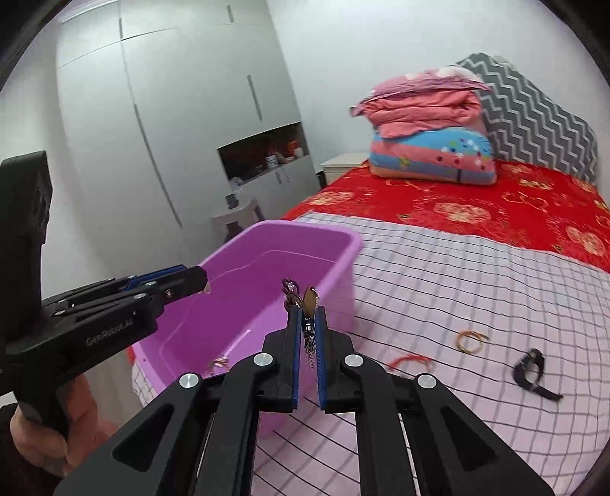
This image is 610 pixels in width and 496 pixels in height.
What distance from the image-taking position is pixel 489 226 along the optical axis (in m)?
0.587

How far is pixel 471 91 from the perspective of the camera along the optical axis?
0.627 m

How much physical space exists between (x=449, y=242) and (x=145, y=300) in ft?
2.238

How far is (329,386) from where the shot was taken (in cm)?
6.5

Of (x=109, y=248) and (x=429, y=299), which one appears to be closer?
(x=429, y=299)

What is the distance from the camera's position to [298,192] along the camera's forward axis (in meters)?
2.328

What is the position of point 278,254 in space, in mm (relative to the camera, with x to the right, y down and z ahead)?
(-60, -13, 504)

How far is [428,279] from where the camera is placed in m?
0.489

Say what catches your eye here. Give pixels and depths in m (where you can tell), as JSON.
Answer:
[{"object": "yellow bracelet", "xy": [471, 340]}, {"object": "black watch", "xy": [530, 372]}, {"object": "red bracelet", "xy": [410, 359]}, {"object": "stool", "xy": [236, 218], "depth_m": 1.436}, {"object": "dark cord necklace", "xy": [292, 294]}]

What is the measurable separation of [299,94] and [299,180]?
93.2 centimetres

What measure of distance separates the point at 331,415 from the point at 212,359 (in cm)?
26.4

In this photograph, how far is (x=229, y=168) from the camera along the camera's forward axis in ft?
5.931

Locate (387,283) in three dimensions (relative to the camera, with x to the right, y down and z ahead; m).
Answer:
(0.183, 0.052, 0.510)

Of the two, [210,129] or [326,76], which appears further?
[326,76]

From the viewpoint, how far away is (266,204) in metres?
2.062

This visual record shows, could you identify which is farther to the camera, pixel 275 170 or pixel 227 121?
pixel 275 170

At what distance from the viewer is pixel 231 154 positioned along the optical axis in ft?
5.819

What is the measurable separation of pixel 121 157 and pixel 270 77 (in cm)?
150.4
